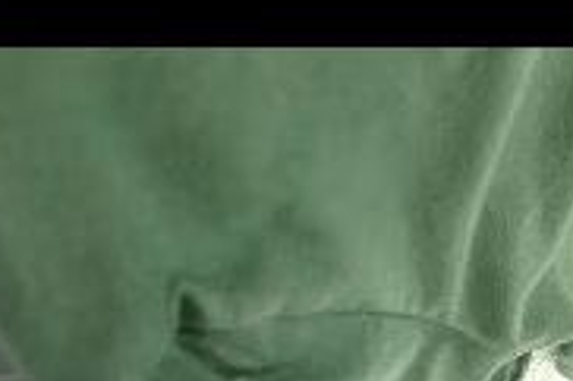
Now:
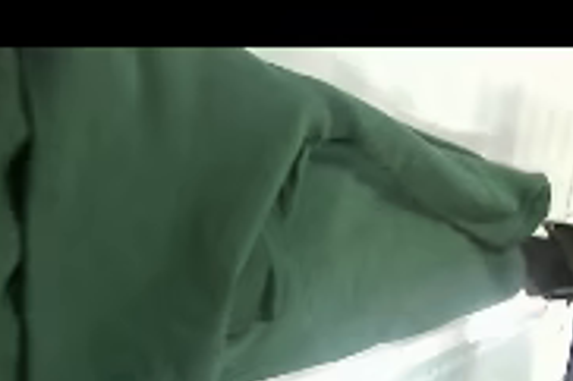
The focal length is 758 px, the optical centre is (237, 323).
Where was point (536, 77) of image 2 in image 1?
out of view
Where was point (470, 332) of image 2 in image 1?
out of view
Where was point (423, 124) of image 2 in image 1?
out of view
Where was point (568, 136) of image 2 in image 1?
out of view
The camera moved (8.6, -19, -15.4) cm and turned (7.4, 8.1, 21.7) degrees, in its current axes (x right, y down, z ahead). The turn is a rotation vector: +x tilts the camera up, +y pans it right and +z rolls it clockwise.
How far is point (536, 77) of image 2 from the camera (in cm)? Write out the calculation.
In image 1: out of view, so can't triangulate
Estimated depth ≈ 70.4 cm
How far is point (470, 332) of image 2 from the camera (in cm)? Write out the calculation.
In image 1: out of view, so can't triangulate
Estimated depth ≈ 71.4 cm
